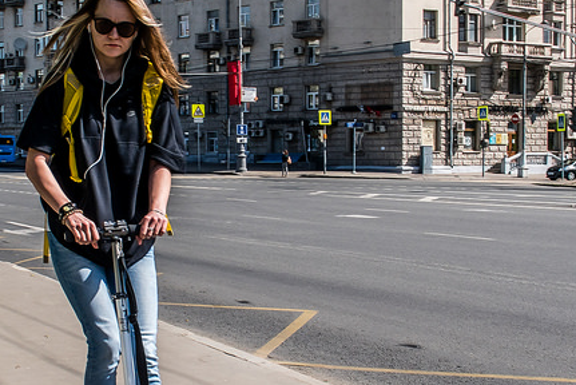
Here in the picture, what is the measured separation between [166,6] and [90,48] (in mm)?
62273

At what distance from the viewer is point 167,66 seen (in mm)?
3835

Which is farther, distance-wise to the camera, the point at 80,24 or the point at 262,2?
the point at 262,2

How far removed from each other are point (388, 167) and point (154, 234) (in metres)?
50.5

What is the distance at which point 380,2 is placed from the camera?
176 ft

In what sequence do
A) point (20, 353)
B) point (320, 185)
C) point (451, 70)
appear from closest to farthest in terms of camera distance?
1. point (20, 353)
2. point (320, 185)
3. point (451, 70)

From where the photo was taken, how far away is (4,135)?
2601 inches

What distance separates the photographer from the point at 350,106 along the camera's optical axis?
5504cm

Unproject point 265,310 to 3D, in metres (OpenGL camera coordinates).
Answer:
(-0.22, -1.10, -9.26)

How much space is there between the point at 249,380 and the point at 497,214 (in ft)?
51.4

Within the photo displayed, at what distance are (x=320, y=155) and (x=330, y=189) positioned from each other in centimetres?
2141

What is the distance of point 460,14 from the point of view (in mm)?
54799

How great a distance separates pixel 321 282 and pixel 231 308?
182 cm

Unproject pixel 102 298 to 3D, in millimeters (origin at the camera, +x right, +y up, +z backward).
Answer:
(-696, -398, -3689)

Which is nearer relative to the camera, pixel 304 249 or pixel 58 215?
pixel 58 215

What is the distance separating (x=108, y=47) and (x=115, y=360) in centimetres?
119

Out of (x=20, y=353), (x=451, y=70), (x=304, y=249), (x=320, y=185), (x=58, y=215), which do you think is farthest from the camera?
(x=451, y=70)

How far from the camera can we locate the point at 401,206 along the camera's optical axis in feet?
78.4

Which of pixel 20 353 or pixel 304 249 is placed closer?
pixel 20 353

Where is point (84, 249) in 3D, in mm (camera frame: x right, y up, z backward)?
(-758, -212, -3675)

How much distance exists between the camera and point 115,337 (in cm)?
373

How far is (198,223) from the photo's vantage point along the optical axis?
62.8ft

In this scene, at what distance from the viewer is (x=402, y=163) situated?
53.1 metres
